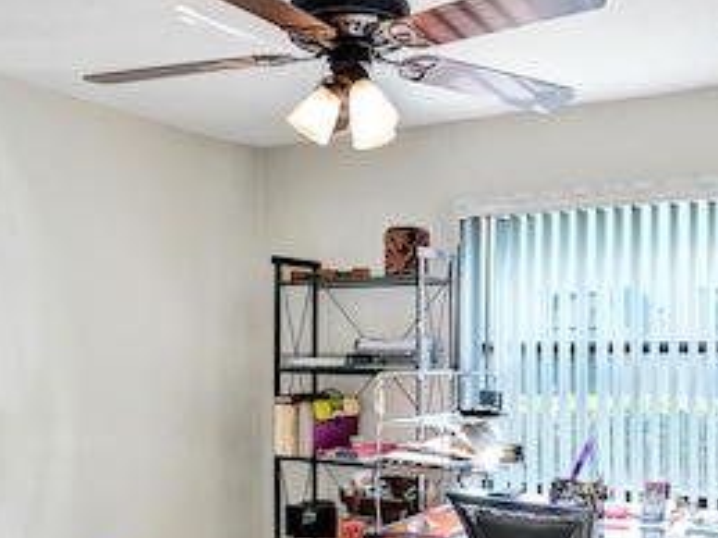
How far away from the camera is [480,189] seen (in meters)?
4.00

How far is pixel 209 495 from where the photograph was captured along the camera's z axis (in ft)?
14.0

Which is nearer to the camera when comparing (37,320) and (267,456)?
(37,320)

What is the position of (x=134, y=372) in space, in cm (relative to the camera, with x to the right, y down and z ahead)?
(-99, 48, 396)

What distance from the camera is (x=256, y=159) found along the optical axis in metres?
4.68

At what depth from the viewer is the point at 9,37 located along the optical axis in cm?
310

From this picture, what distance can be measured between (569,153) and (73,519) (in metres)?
2.61

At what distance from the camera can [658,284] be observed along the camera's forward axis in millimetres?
3522

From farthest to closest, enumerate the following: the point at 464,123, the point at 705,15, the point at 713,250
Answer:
the point at 464,123, the point at 713,250, the point at 705,15

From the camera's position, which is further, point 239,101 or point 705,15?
point 239,101

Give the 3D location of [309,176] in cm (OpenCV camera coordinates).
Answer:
(-24, -46, 455)

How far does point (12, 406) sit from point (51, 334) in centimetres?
33

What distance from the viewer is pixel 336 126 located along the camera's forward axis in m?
2.42

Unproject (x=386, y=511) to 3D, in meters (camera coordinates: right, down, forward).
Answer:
(0.13, 1.11, 3.88)

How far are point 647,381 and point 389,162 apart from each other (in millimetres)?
1624

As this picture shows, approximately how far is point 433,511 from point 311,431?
72cm

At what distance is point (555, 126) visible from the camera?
384cm

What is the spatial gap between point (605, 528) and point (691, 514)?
14.1 inches

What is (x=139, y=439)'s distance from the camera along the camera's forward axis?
3.96 m

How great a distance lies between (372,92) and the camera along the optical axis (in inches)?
86.0

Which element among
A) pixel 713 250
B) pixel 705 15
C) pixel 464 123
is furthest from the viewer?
pixel 464 123

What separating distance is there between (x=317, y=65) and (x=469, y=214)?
1.09m

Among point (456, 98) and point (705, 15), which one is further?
point (456, 98)
